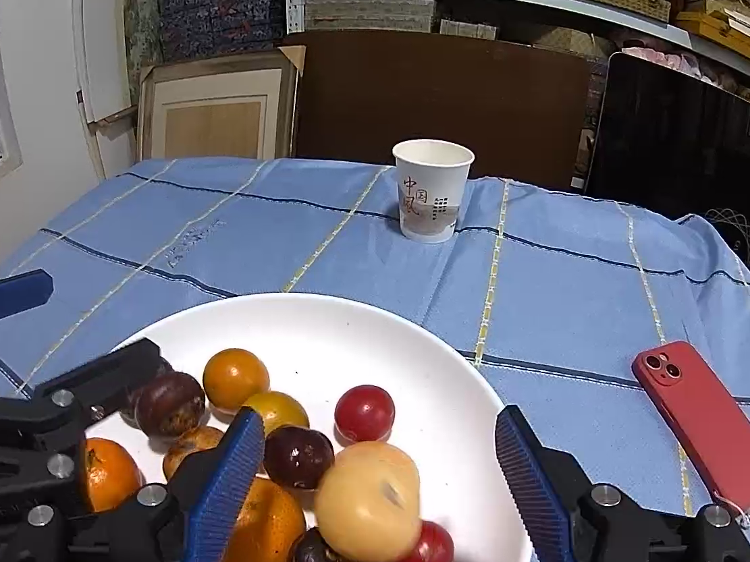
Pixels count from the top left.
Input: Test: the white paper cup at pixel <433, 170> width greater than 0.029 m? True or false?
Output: true
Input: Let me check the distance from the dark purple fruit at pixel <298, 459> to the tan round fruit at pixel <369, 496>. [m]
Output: 0.040
